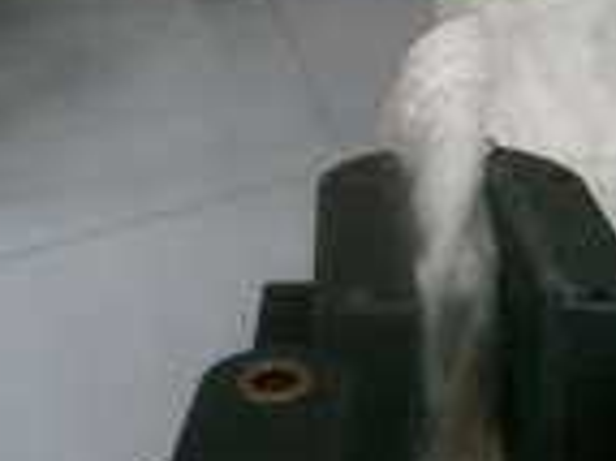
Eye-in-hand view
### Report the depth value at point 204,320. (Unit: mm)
206

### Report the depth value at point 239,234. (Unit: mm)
218

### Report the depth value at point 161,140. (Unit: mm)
233

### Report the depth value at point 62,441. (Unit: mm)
192

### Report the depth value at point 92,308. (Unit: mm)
208

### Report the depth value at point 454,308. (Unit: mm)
92

